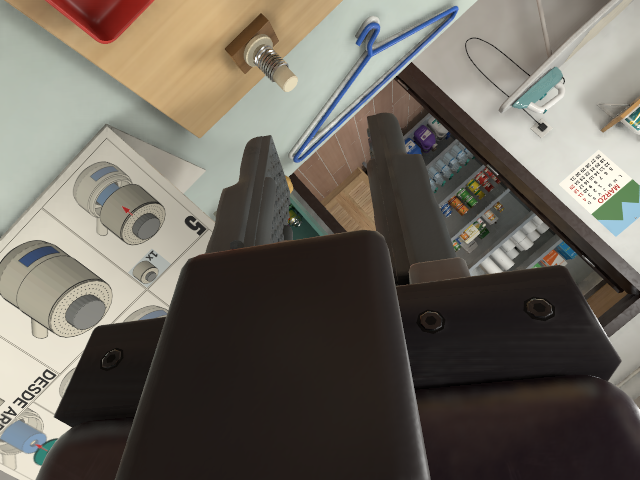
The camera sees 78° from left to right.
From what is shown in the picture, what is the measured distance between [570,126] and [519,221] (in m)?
2.153

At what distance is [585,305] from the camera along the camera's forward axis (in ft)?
0.212

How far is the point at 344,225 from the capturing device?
13.715 feet

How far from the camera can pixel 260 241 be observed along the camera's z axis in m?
0.108

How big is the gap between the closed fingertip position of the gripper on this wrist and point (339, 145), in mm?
3309

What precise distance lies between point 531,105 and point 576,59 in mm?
581

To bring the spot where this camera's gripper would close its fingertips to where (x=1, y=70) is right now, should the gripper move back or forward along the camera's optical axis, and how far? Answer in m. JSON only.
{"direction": "forward", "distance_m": 0.132}

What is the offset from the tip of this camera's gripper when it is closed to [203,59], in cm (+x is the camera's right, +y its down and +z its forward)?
(-11.6, -14.3, 23.0)

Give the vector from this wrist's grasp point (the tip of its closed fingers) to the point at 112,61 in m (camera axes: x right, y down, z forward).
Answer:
(-0.171, -0.112, 0.165)

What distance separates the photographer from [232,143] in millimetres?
569

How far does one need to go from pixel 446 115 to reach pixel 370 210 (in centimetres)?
181.4

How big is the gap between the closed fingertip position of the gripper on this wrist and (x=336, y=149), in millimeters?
3325

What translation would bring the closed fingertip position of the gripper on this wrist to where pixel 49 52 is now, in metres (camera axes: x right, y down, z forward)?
(-0.208, -0.110, 0.145)

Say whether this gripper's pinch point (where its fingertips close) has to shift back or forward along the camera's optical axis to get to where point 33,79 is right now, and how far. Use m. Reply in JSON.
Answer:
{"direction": "forward", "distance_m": 0.152}

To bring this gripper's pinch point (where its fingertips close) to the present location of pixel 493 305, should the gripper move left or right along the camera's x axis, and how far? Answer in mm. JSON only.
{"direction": "right", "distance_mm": 28}

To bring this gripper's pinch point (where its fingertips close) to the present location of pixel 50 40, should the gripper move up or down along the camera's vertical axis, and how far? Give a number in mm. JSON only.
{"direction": "up", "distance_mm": 116}

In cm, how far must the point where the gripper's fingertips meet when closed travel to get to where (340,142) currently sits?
327.6

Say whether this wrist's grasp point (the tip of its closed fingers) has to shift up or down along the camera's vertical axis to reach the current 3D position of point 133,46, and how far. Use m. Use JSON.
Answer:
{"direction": "up", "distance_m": 0.126}

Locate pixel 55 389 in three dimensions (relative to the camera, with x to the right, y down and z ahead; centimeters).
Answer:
(-31.2, 17.7, 46.5)

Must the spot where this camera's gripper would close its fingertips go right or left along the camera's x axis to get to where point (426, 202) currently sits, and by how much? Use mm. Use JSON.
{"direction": "right", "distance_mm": 26}
